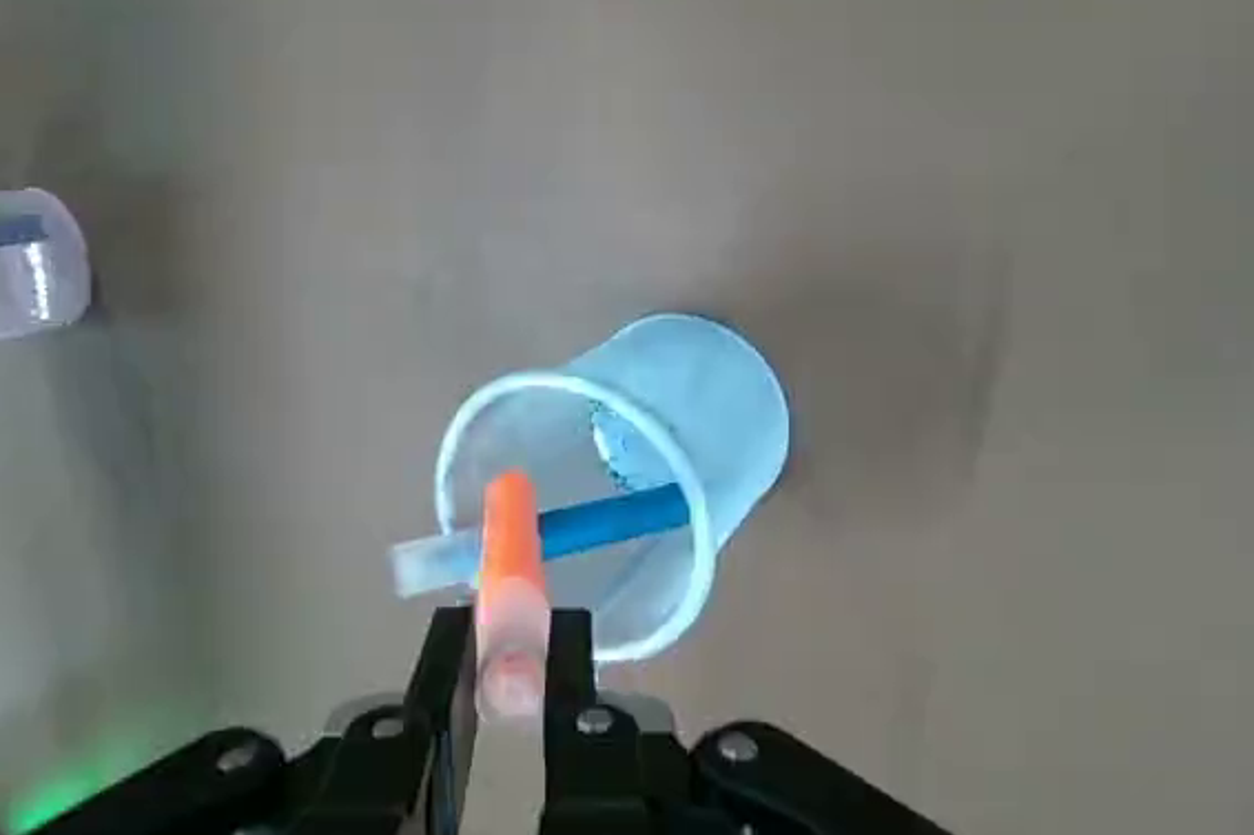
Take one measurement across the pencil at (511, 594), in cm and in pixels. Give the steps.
Real span ≈ 1.3 cm
Edge pixels: (479, 594), (546, 594)
Span in the image = 546 - 479 = 67 px
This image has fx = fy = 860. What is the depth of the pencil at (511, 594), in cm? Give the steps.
Depth = focal length * real span / span in the image = 860 * 1.3 / 67 = 16.7 cm
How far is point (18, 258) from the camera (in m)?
0.448
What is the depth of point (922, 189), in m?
0.267
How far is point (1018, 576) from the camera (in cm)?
28.2
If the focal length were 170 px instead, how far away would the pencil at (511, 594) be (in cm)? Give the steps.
Depth = focal length * real span / span in the image = 170 * 1.3 / 67 = 3.3 cm
